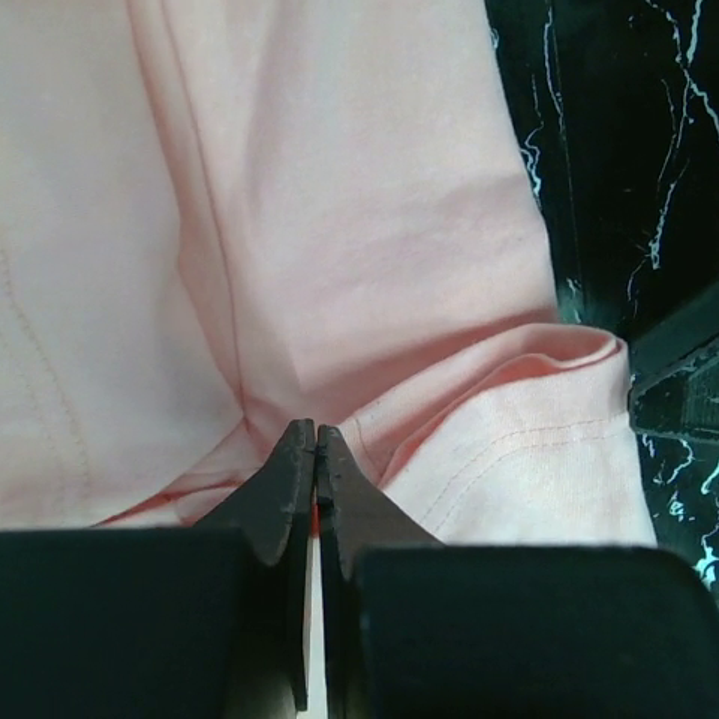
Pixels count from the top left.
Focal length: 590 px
**how far to the pink cloth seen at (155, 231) from the fingertips**
6.6cm

